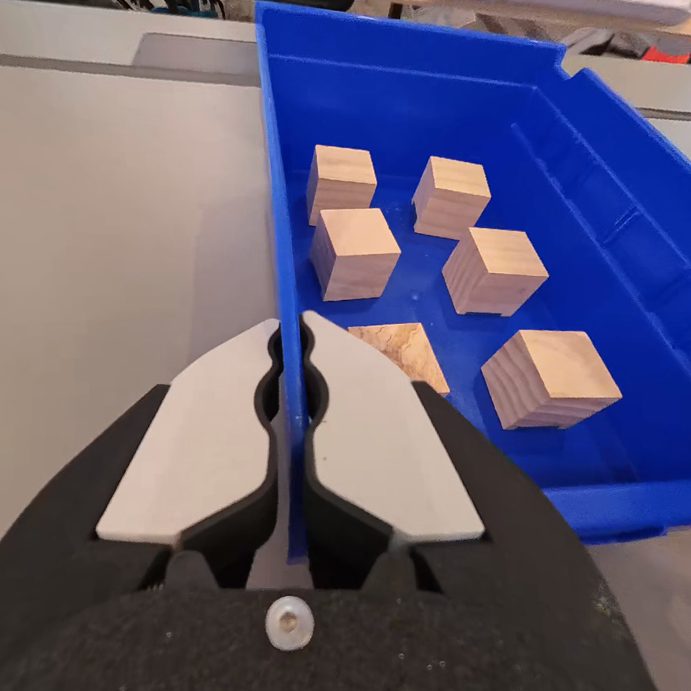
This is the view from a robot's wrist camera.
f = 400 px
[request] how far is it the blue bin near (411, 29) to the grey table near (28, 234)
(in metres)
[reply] 0.291
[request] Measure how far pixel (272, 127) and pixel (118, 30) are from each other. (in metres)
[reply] 0.477
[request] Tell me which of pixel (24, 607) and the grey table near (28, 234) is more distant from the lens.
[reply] grey table near (28, 234)
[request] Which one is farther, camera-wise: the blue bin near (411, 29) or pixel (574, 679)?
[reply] blue bin near (411, 29)
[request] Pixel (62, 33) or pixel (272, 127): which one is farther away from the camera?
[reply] pixel (62, 33)
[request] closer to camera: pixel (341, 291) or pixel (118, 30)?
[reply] pixel (341, 291)
